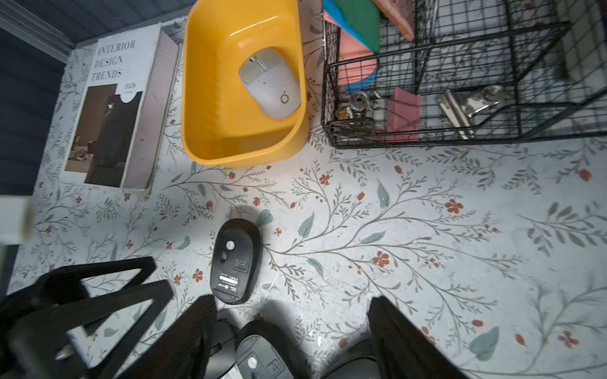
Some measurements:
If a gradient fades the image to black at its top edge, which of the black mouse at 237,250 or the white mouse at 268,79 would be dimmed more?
The white mouse.
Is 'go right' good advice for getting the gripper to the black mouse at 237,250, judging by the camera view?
No.
